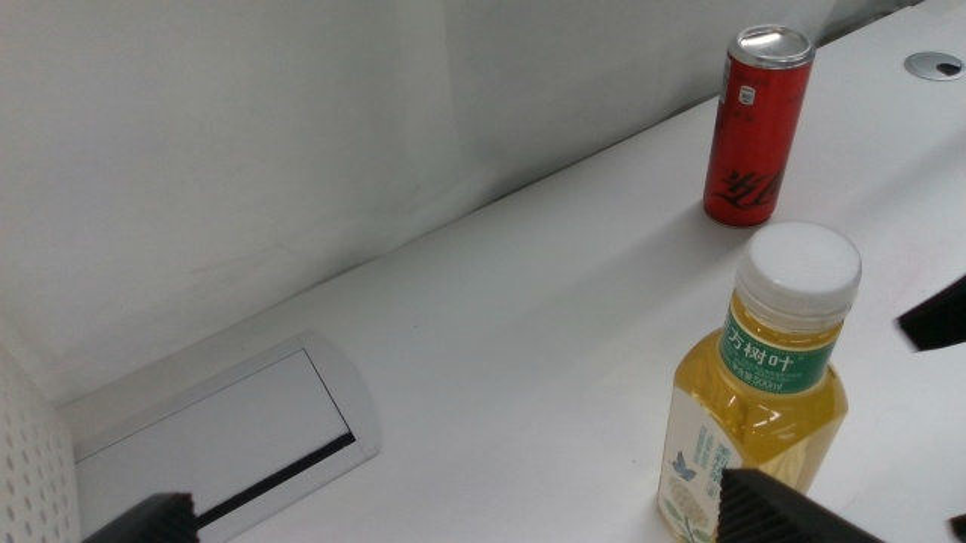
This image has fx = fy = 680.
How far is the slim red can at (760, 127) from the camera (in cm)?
45.9
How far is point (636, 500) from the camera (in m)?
0.388
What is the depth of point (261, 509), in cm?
41.7
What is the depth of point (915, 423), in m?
0.394
